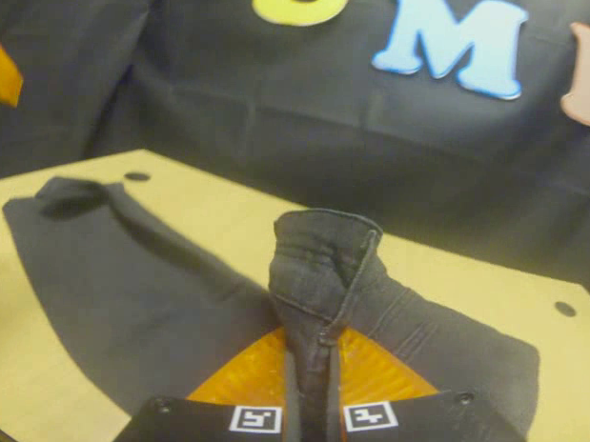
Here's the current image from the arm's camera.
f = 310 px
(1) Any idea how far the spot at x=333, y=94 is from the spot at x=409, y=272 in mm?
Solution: 505 mm.
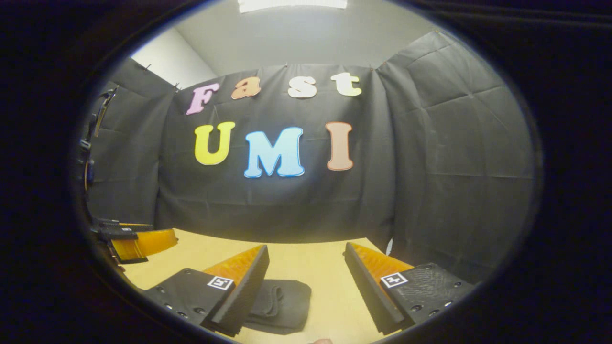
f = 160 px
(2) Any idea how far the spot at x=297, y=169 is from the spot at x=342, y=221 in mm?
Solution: 442 mm.
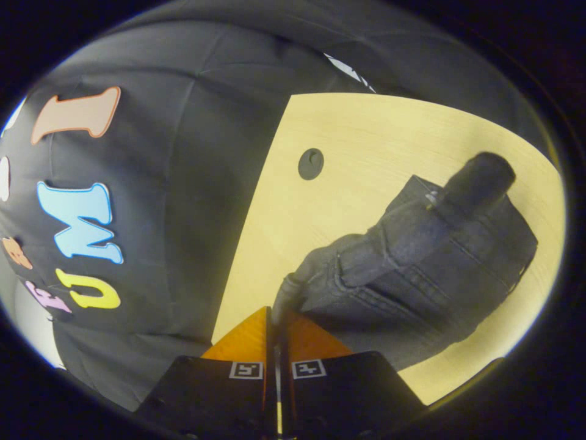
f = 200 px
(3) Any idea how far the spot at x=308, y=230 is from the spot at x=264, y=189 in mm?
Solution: 193 mm.
